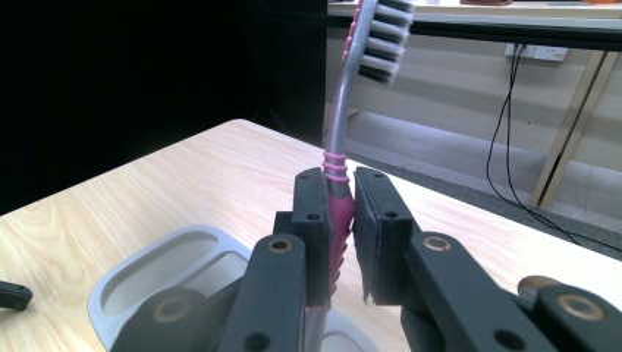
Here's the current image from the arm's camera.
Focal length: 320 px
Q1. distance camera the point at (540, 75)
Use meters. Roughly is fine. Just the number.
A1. 1.1

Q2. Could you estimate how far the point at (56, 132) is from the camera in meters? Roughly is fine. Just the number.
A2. 0.8

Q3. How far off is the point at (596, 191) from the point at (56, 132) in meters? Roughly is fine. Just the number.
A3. 1.8

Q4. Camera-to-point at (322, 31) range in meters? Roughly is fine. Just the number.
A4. 1.2

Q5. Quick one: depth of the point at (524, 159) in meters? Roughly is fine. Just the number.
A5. 1.3

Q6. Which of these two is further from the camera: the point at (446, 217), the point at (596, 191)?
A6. point at (596, 191)

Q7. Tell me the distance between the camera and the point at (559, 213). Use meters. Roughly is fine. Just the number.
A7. 1.3

